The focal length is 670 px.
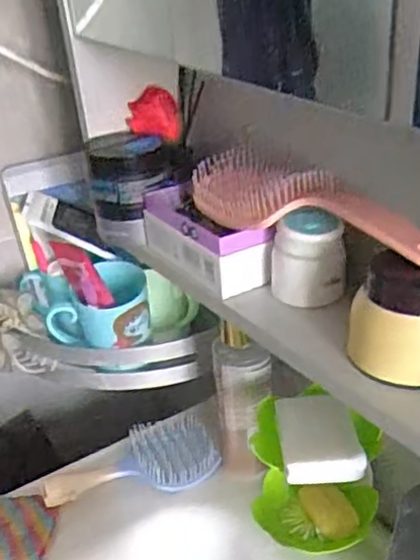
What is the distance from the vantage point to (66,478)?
69.2 cm

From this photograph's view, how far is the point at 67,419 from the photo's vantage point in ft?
3.009

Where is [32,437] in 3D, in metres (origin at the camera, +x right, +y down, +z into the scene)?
(-0.243, 0.217, 0.907)

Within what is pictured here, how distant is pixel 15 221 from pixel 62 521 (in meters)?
0.340

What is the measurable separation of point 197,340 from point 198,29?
20.60 inches

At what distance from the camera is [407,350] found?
1.311 ft

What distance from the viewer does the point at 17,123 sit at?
0.786 m

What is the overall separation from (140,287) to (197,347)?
9.1 cm

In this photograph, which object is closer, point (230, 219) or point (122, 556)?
point (230, 219)

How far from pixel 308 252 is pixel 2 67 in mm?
404

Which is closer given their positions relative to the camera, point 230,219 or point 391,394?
point 391,394

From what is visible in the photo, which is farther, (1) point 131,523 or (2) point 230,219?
(1) point 131,523

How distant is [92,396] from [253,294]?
0.455 m

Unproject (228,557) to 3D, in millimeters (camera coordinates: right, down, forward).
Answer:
(18, 282, 647)

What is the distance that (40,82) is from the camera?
2.430 feet

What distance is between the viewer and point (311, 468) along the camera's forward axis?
479 millimetres

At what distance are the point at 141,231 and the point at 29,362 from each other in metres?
0.245

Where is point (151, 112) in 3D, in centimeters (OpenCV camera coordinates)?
(-5.1, -14.5, 62.7)

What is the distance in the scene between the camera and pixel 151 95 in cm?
62.0

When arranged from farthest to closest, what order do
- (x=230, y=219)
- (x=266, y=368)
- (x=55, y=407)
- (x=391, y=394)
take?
(x=55, y=407), (x=266, y=368), (x=230, y=219), (x=391, y=394)

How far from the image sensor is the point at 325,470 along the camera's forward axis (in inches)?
18.83

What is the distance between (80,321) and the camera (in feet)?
2.436

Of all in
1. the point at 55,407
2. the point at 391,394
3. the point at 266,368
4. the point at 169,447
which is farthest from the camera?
the point at 55,407
